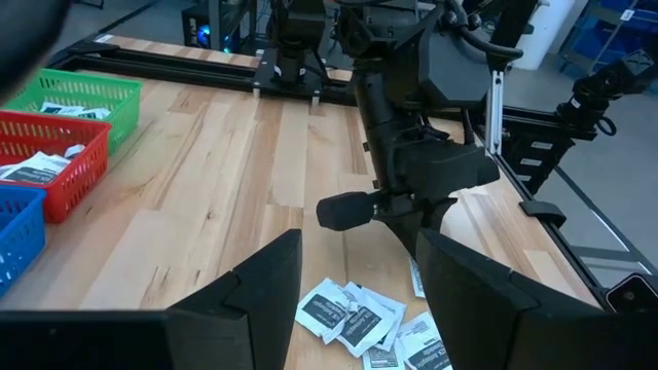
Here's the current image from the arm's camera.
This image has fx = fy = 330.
### Is the blue bin @ <22, 214> sitting left or right of the fingertips? Answer in a sentence.
It's left for the blue bin @ <22, 214>.

### How far do you have to raise or lower the gripper, in its own frame, to point straight at the dark label @ <321, 307> in millimetres? Answer in a sentence.
I'd say 144 mm down.

### Given the gripper's current pointing direction, how far ahead of the fingertips is the dark label @ <321, 307> in millimetres? Tell me briefly.
144 mm forward.

